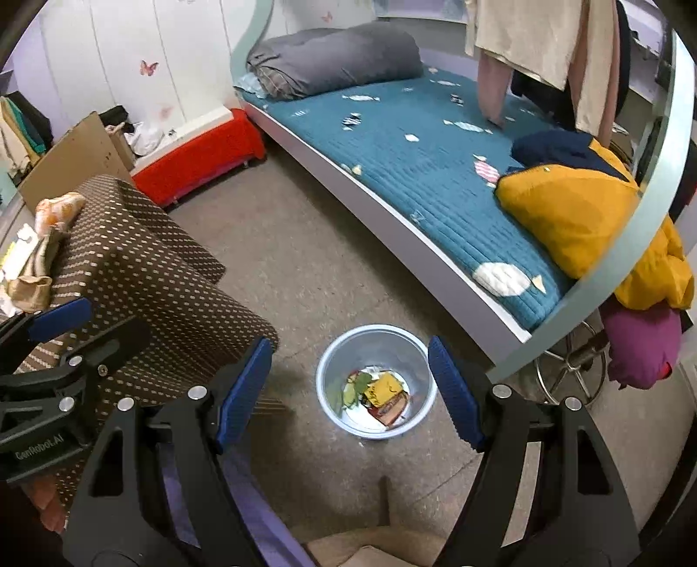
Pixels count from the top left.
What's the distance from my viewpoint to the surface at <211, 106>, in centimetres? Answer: 134.7 centimetres
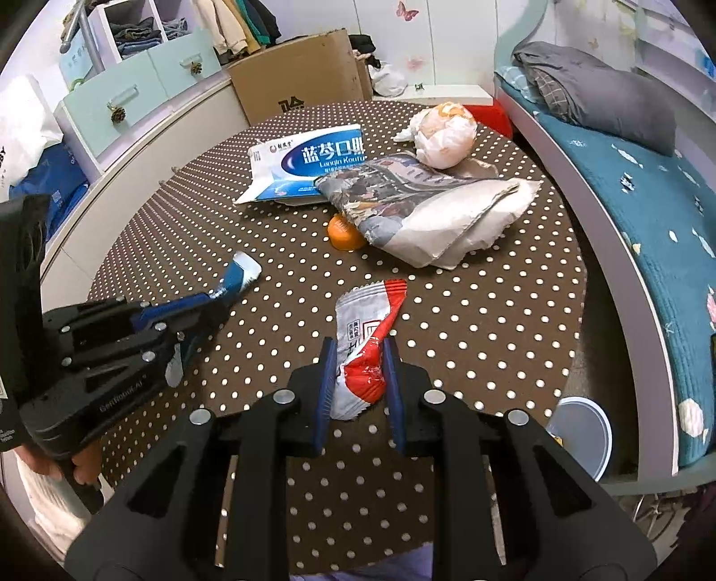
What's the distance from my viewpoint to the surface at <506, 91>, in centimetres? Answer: 111.7 centimetres
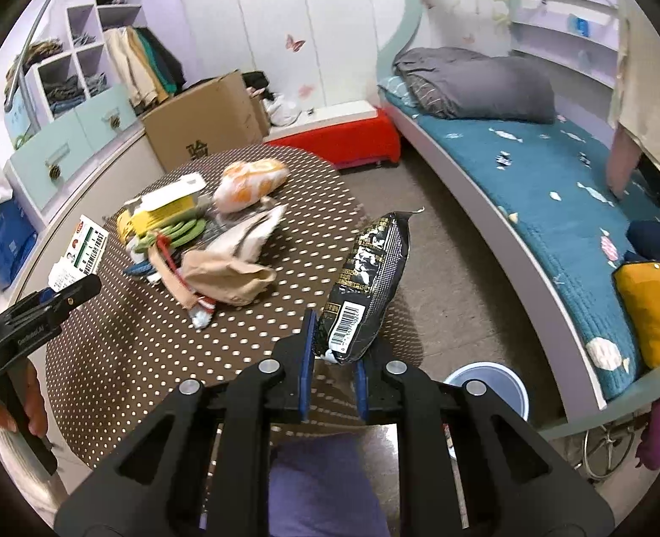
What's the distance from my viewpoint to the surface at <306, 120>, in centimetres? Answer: 137.4 centimetres
